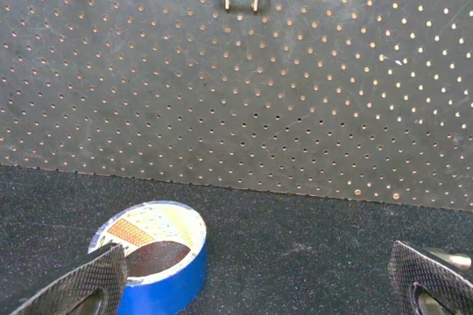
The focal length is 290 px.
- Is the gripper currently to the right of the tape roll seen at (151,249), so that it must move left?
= yes
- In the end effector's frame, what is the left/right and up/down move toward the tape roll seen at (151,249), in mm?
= left 109 / down 138
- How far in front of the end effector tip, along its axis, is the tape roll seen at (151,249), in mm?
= 132
